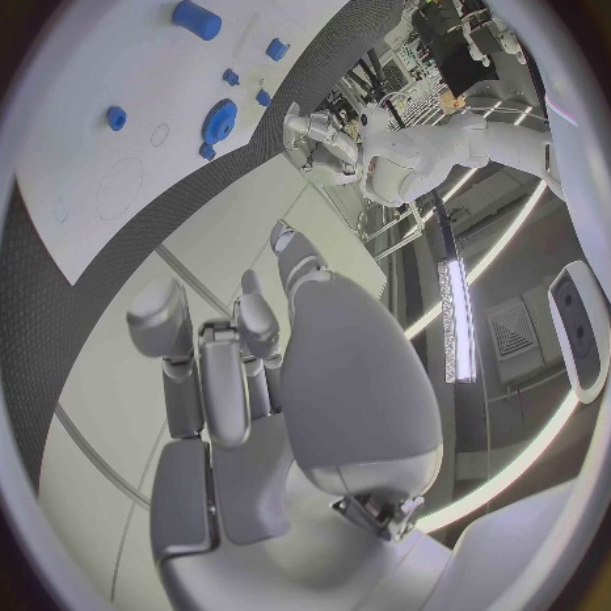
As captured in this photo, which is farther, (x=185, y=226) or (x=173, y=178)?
(x=185, y=226)

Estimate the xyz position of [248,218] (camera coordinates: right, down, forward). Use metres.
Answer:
(-0.386, -0.475, 1.116)

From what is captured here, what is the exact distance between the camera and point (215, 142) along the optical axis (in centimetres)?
21.0

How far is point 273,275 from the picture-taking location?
1.242m

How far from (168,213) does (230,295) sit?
820 millimetres

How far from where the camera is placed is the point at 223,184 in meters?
0.424

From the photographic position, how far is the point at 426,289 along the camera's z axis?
7.615 feet

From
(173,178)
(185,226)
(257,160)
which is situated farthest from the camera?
(185,226)

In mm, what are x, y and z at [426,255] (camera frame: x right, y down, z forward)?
(1980, -661, 2469)

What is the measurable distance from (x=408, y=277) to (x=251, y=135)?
9.549 ft

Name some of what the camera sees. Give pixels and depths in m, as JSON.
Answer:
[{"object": "gear", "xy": [219, 119], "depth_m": 0.181}]

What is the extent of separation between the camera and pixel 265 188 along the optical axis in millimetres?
1162

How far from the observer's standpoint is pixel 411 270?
2.616 m

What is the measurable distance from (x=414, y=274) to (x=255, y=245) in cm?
252.7

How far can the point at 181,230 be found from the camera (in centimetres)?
78.9

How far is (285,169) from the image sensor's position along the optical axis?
1.233m

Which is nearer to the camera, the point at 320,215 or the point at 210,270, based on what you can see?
the point at 210,270

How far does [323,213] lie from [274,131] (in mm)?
885
